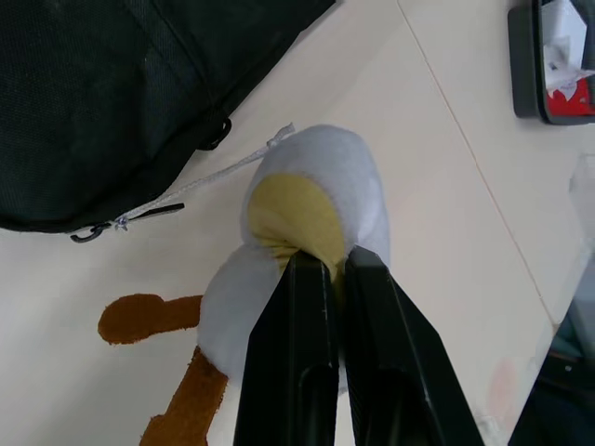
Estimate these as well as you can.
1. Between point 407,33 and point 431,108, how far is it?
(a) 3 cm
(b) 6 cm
(b)
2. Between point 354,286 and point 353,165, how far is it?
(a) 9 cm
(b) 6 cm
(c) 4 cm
(c)
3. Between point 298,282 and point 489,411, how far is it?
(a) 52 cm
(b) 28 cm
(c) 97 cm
(b)
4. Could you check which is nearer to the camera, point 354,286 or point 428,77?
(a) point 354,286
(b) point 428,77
(a)
